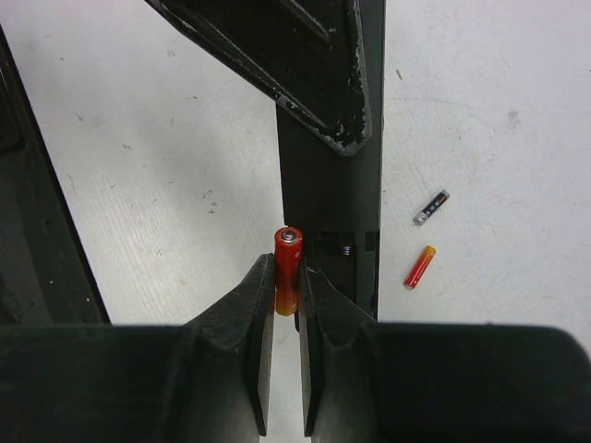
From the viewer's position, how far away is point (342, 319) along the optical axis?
8.3 cm

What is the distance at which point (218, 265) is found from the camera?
0.32 m

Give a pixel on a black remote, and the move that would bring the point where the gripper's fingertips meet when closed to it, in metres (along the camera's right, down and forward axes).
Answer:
(328, 195), offset (0.016, -0.028, -0.013)

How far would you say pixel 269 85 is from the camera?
116 millimetres

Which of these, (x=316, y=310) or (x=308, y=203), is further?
(x=308, y=203)

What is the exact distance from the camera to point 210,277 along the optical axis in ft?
1.05

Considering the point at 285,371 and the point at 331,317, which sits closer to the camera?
the point at 331,317

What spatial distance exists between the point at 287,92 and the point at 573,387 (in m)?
0.11

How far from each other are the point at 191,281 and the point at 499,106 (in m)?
0.36

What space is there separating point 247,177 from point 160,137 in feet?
0.30

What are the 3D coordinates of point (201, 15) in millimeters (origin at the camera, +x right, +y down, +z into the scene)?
(-29, -64, 112)

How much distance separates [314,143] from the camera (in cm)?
13.0

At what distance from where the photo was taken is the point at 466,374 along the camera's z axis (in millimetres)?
31

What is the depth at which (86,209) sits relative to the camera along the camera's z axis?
32.2cm

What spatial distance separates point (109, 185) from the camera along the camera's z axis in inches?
12.90

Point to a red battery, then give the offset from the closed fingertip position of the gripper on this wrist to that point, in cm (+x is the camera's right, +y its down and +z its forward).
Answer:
(287, 262), offset (0.1, -0.3, -1.4)

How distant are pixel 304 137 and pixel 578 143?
39.1cm

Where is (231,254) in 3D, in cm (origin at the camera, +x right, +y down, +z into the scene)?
(-5.6, 3.1, 32.7)

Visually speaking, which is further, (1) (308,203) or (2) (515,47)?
(2) (515,47)
